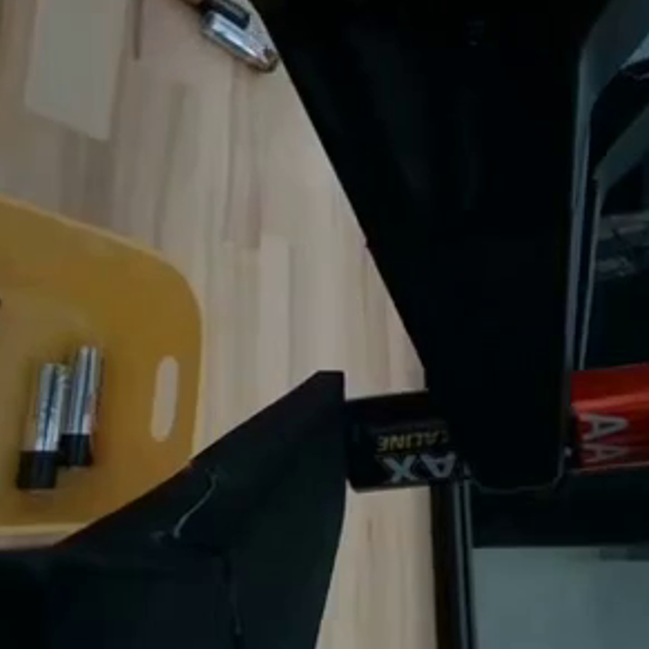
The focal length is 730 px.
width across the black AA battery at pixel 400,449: 1.4 cm
